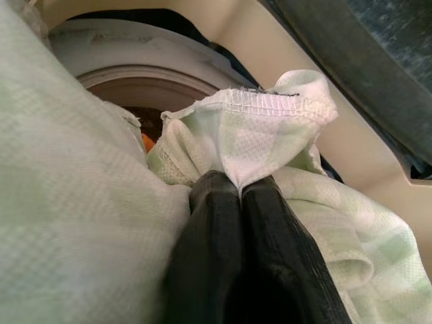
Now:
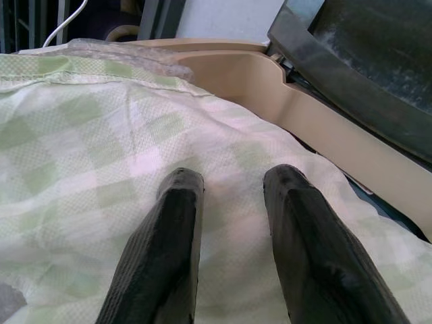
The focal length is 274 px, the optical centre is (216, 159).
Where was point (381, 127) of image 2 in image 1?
[338, 70]
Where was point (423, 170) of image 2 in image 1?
[368, 128]
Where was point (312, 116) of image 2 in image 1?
[262, 37]
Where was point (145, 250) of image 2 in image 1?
on the gripper
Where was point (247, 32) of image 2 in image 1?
out of view
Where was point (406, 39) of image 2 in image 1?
out of view
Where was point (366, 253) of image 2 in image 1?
on the gripper
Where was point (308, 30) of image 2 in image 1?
out of view
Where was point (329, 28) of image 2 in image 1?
out of view
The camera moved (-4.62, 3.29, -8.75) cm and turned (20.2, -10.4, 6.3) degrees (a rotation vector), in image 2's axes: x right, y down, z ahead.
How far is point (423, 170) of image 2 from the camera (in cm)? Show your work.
Match in image 1: (368, 128)
Lens distortion: small
With the camera's turn undone = (368, 128) rotated by (-20.2, 10.4, -6.3) degrees = (444, 206)
Shift in y = 206 - 170 = 36 px
Pixels from centre = 206 - 159 = 47 px
Depth = (focal length · move down - pixels from centre · move ahead) / shift = (274 · 3.29 - 47 · (-8.75)) / 36 = (901.46 - (-411.25)) / 36 = 1312.71 / 36 = 36.5 cm
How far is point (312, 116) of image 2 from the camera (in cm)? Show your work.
Match in image 1: (262, 37)
Lens distortion: small
With the camera's turn undone = (262, 37) rotated by (-20.2, 10.4, -6.3) degrees = (301, 131)
Shift in y = 131 - 116 = 15 px
Pixels from centre = 131 - 159 = -28 px
Depth = (focal length · move down - pixels from centre · move ahead) / shift = (274 · 3.29 - (-28) · (-8.75)) / 15 = (901.46 - 245) / 15 = 656.46 / 15 = 43.8 cm
